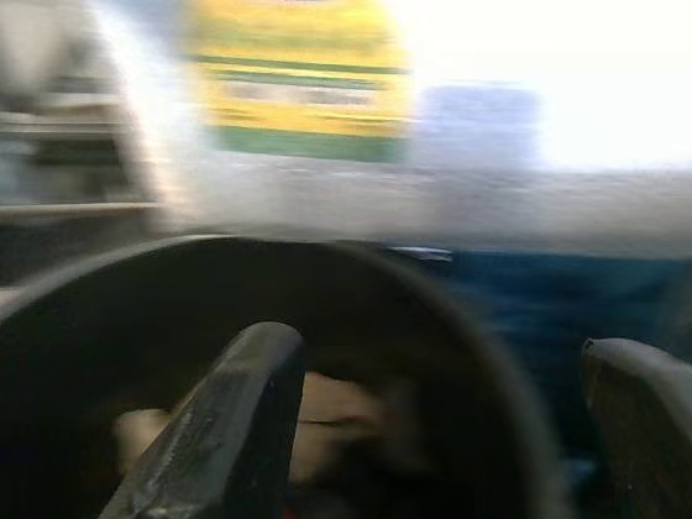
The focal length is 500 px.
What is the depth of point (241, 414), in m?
0.066
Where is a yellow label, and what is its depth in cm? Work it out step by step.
Location: (300, 77)
Edge pixels: (197, 80), (407, 80)
Apparent size = 407 - 197 = 210 px
Physical size ~ 8.8 cm
Depth = focal length * physical size / apparent size = 500 * 8.8 / 210 = 21.0 cm
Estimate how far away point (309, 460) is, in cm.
33.9
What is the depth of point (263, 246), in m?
0.302
